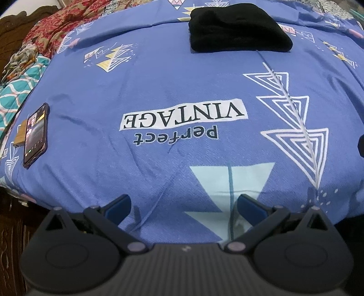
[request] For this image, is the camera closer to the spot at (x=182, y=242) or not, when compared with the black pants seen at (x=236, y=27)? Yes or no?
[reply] Yes
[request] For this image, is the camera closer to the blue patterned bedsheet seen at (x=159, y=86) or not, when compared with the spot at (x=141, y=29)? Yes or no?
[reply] Yes
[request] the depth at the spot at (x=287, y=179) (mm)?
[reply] From where the picture was taken, the spot at (x=287, y=179) is about 144 mm away.
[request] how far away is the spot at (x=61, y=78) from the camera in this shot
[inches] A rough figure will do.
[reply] From where the picture was taken, the spot at (x=61, y=78) is about 13 in away.
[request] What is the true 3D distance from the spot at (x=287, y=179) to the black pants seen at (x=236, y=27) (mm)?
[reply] The spot at (x=287, y=179) and the black pants seen at (x=236, y=27) sit about 265 mm from each other.
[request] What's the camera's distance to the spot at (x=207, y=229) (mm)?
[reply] The spot at (x=207, y=229) sits 143 mm from the camera.
